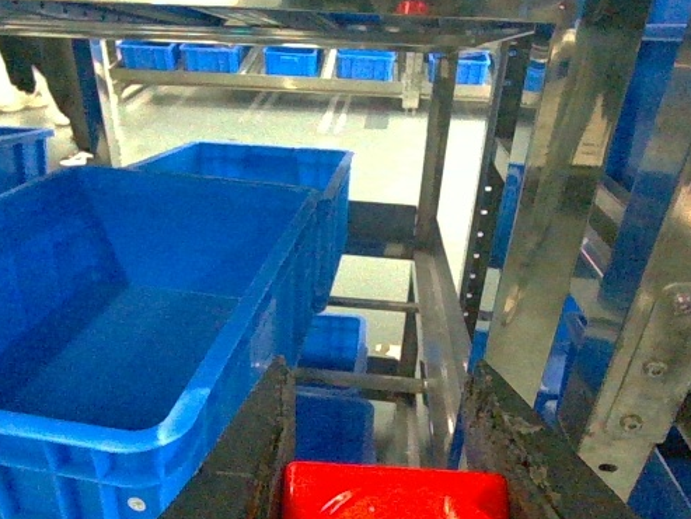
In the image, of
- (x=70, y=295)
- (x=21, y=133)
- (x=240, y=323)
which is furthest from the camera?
(x=21, y=133)

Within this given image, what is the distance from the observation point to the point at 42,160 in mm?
1101

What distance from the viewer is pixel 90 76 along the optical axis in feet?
3.311

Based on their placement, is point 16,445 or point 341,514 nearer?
point 341,514

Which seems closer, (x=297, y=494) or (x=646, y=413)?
(x=297, y=494)

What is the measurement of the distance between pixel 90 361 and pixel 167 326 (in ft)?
0.311

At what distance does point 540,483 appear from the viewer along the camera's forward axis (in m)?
0.069

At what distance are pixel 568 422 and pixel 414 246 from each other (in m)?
0.685

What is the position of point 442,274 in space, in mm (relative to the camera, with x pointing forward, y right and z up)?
(944, 161, -25)

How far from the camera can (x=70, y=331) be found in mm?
647

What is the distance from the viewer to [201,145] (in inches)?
42.02

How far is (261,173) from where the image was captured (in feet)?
3.544

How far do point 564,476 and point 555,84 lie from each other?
24.2 centimetres

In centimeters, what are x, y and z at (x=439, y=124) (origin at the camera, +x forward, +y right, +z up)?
(100.4, 16.8, 24.2)

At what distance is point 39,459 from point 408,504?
0.277 metres

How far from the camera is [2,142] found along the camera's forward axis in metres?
0.974

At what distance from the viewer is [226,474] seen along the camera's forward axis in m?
0.069
